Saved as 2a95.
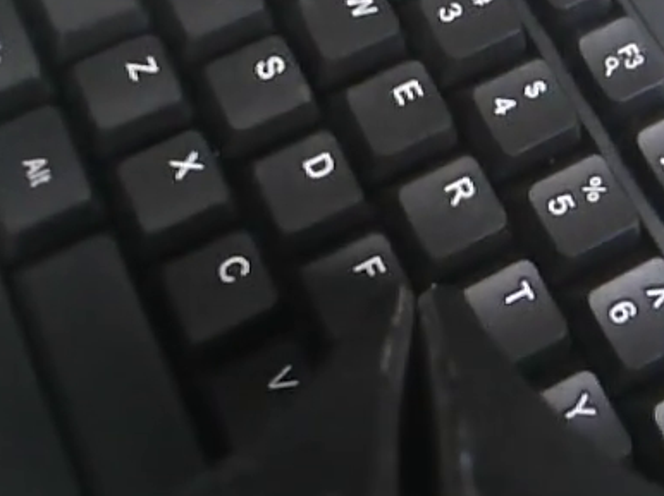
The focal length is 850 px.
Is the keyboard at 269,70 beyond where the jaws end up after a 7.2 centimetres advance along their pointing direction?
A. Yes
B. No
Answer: B. No
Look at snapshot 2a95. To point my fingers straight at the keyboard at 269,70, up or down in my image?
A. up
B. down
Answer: A. up
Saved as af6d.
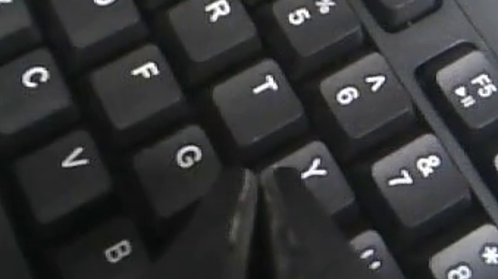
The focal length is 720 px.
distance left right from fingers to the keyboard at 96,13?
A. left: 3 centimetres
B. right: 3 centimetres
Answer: A. left: 3 centimetres
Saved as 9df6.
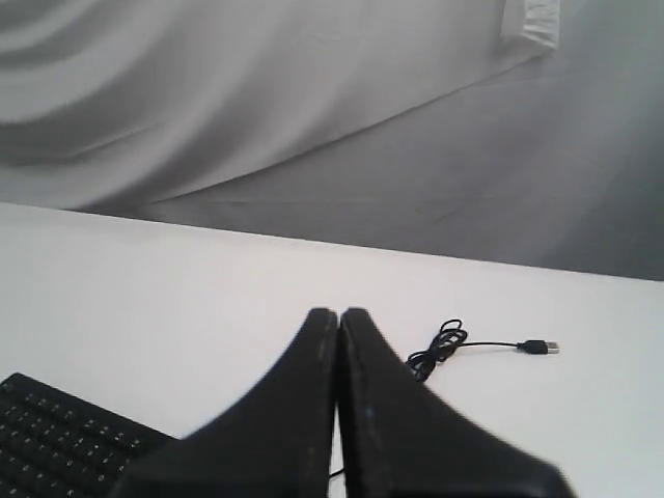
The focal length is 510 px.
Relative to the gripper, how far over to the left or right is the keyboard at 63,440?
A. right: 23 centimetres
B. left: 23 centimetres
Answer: B. left: 23 centimetres
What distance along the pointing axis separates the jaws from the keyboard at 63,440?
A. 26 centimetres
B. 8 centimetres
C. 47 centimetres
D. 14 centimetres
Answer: A. 26 centimetres
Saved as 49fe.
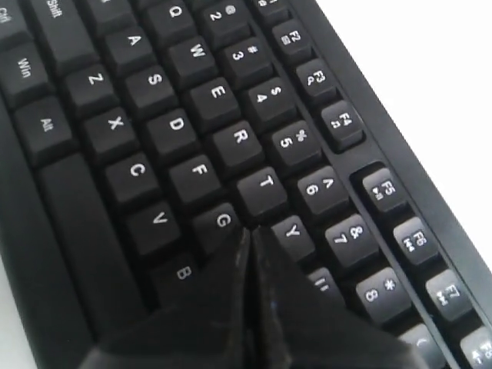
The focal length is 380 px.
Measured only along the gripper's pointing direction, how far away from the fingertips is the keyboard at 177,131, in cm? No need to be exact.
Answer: 3 centimetres.
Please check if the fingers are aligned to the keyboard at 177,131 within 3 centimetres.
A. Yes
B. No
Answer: B. No
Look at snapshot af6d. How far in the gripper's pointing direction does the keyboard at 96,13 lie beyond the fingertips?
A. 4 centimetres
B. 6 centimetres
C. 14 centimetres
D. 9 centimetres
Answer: A. 4 centimetres
